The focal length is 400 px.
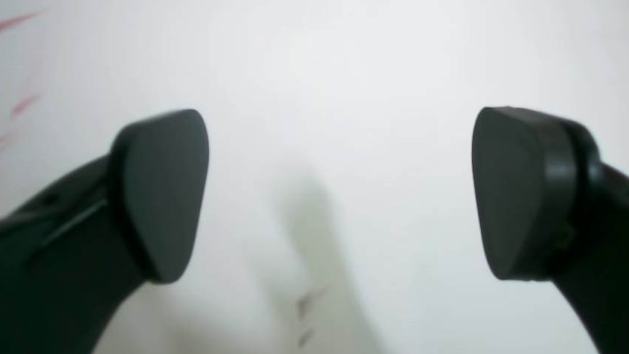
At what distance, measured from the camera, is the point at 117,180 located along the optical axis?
7.7 cm

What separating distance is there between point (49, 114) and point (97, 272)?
372mm

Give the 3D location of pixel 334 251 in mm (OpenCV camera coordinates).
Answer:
(13, 45, 247)

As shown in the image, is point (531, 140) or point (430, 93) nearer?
point (531, 140)

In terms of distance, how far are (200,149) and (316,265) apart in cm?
15.5

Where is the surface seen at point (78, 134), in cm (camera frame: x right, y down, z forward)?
(-19.8, -3.6, 35.9)

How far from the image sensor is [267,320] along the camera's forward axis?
23.9cm

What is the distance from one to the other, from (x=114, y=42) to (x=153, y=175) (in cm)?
38.2

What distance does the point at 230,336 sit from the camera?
240 mm

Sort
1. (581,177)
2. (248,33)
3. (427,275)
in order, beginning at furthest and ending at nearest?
(248,33), (427,275), (581,177)

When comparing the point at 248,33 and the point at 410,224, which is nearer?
the point at 410,224

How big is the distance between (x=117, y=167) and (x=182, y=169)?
0.070 feet

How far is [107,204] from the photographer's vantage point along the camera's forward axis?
0.08 metres

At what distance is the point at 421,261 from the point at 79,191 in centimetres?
19.0

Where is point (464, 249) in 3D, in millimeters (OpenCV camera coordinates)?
(86, 41, 226)

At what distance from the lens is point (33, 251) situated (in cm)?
6.6

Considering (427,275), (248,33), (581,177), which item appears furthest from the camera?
(248,33)

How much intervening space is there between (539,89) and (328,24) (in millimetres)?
178

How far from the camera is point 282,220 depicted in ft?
0.88

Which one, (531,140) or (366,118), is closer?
(531,140)

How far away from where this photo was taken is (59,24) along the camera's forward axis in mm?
451

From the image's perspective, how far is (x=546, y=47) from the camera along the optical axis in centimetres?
27.3

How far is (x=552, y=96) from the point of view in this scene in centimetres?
25.5
